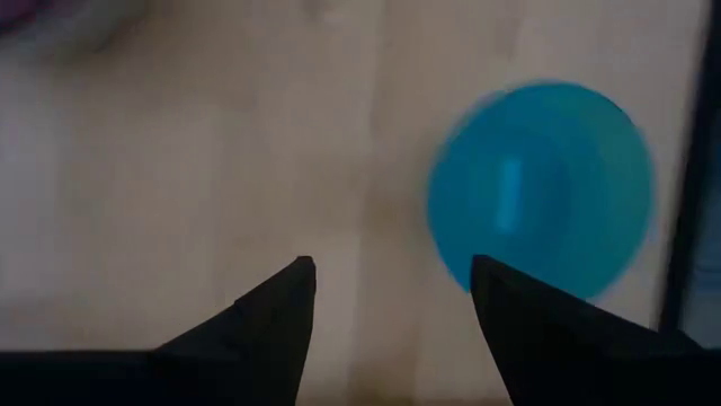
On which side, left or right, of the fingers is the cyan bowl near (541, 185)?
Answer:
Right
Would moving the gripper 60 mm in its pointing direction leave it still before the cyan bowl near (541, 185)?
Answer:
Yes
